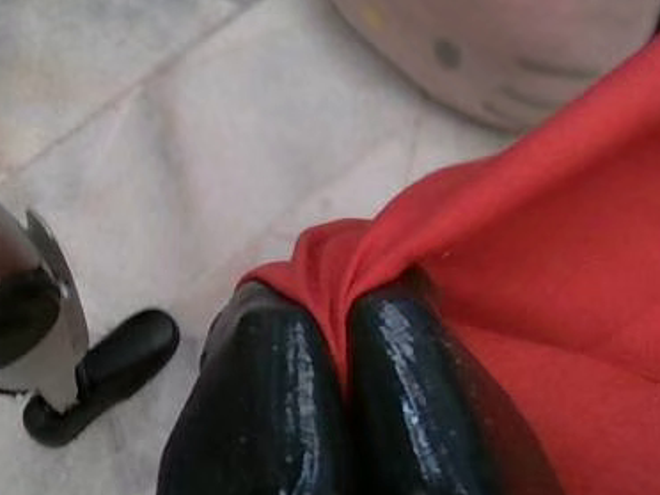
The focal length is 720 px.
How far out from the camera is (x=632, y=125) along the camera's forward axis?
0.100m

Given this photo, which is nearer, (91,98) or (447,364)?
(447,364)

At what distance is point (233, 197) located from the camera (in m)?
0.764

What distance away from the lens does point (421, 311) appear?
0.076m

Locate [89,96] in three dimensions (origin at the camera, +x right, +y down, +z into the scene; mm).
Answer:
(-289, -182, 848)

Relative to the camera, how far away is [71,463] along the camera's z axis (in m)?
0.698

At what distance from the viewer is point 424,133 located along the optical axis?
75.4 cm

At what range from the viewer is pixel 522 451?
6.3 cm

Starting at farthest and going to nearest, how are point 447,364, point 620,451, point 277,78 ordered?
point 277,78
point 620,451
point 447,364

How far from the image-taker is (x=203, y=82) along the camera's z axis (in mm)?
825

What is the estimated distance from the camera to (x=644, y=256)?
0.389ft

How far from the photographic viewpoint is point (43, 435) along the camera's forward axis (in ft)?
2.254

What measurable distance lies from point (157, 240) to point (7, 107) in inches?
11.43

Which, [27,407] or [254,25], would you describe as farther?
[254,25]

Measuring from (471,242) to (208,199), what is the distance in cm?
69.3

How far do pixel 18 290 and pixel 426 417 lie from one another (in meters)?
0.381

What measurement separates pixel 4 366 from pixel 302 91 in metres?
0.476

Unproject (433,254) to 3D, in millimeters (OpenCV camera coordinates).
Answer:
(12, 1, 89)

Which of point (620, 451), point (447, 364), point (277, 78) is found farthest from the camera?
point (277, 78)

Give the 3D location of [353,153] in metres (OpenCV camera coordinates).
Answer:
(0.023, -0.097, 0.760)

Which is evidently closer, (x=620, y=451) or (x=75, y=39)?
(x=620, y=451)

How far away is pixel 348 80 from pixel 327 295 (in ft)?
2.420
